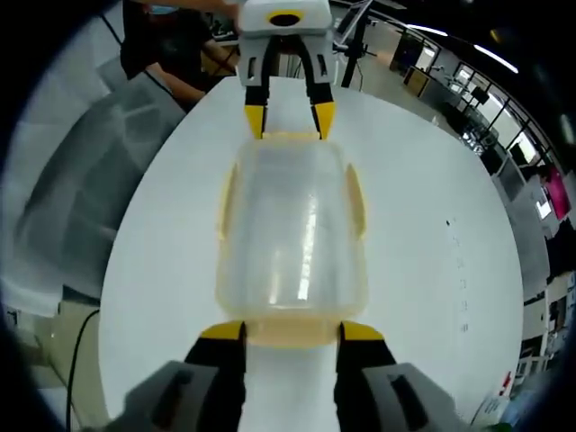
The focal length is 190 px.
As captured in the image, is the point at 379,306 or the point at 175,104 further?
the point at 175,104

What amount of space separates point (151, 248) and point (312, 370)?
0.830ft

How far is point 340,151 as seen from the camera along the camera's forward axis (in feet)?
1.046

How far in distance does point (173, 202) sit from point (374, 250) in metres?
0.296

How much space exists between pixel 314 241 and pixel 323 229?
18 millimetres

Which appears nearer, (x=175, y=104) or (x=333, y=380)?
(x=333, y=380)

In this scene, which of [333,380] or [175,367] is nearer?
[175,367]

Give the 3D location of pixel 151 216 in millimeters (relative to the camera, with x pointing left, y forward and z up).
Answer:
(202, 226, 20)

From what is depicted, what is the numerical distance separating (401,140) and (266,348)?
0.518 m

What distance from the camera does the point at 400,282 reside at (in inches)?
8.88

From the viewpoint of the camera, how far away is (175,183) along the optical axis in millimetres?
254

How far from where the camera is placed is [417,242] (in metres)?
0.256

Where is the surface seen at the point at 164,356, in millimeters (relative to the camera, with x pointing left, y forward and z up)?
(149, 152, -152)

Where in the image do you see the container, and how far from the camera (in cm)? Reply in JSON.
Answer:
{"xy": [292, 234], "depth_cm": 20.8}

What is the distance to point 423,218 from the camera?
280 millimetres

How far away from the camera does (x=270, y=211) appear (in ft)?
0.716

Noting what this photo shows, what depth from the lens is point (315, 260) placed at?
195 millimetres

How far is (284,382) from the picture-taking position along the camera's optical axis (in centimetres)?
16.2
